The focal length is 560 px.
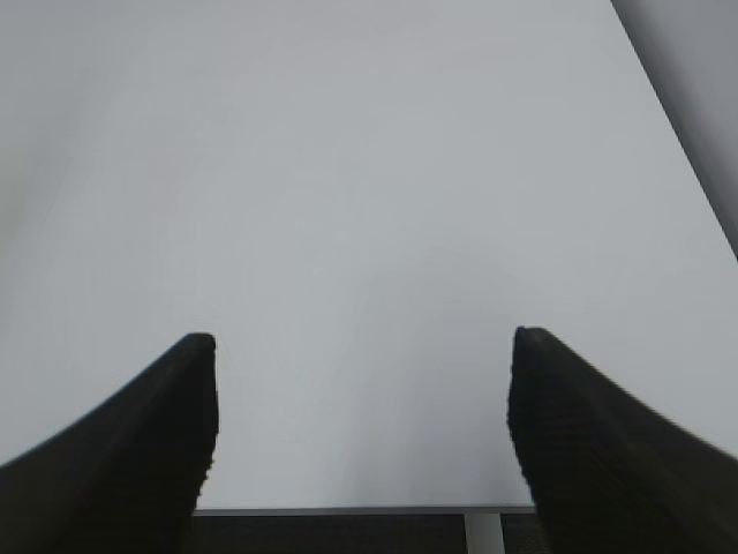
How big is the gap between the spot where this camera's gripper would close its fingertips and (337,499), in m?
0.25

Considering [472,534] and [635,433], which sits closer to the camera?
[635,433]

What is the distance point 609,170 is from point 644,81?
139mm

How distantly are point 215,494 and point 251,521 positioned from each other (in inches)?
1.26

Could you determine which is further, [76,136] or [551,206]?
[76,136]

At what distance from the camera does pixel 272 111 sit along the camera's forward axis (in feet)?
1.84

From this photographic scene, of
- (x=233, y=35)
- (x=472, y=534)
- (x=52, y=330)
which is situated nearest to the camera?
(x=472, y=534)

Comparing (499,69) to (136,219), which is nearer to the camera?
(136,219)

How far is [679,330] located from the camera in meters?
0.40

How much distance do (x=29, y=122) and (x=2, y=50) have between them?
15.1cm

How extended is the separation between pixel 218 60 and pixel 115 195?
20.8cm

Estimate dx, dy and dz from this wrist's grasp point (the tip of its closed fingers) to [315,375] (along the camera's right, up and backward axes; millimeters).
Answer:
(-37, -57, -267)

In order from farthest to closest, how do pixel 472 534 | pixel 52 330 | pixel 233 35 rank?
1. pixel 233 35
2. pixel 52 330
3. pixel 472 534

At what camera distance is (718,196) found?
49.0 cm

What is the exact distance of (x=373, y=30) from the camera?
0.65m

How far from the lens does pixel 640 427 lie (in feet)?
0.27

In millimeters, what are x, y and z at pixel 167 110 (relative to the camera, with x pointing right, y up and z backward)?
(-203, 145, -567)

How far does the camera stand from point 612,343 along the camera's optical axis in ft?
1.30

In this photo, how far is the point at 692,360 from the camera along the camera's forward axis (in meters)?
0.39

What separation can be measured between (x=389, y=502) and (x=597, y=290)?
0.709ft

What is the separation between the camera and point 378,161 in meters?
0.52

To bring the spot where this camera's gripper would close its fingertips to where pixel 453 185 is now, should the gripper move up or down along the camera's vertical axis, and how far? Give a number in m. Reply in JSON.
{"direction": "up", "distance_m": 0.087}

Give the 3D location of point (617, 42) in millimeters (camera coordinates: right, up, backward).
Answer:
(264, 229, -613)

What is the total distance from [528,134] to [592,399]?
47.4cm

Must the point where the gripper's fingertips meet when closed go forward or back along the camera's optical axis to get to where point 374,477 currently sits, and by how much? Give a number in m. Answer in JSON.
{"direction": "forward", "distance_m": 0.226}

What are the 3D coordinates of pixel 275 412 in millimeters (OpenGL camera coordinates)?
(-64, -103, -373)

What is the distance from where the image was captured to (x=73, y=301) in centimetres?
43.1
